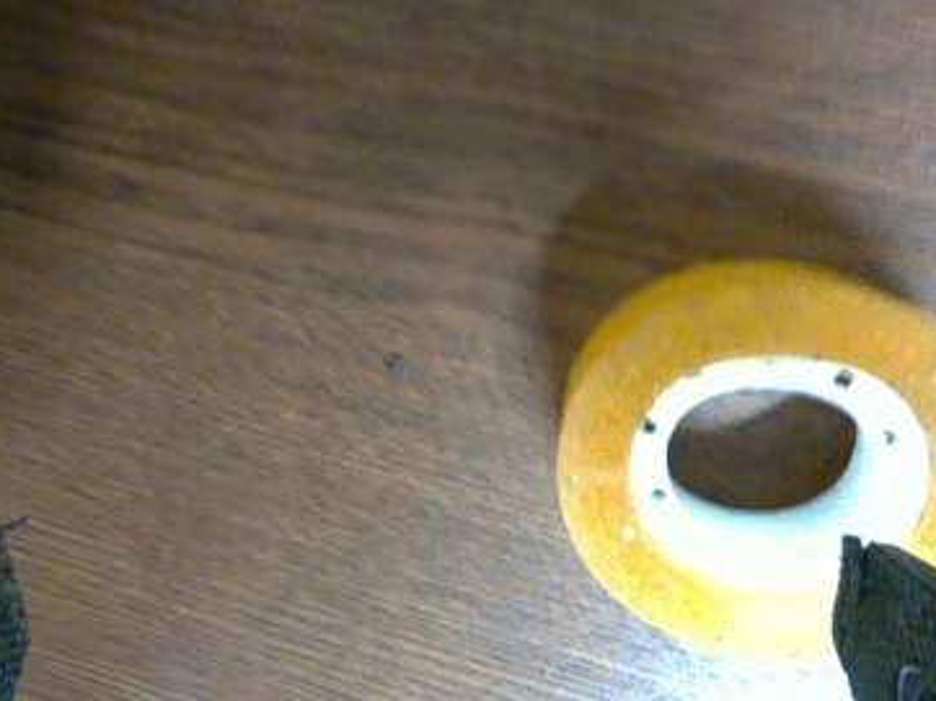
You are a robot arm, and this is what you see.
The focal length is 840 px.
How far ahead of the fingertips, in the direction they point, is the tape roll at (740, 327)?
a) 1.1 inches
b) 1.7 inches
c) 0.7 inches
a
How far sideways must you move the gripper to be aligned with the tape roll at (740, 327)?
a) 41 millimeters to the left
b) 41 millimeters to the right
b
